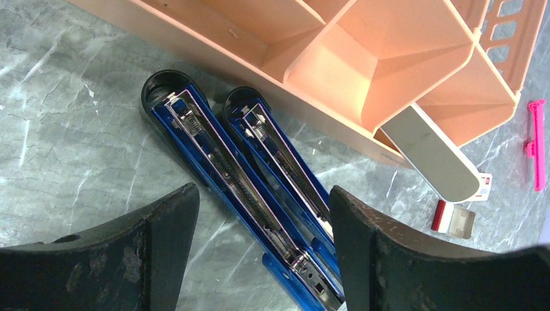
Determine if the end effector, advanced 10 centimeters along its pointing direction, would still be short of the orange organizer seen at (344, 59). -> no
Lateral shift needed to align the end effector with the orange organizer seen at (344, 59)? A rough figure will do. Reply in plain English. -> To be in line with the orange organizer seen at (344, 59), the fingertips should slide 5 centimeters to the right.
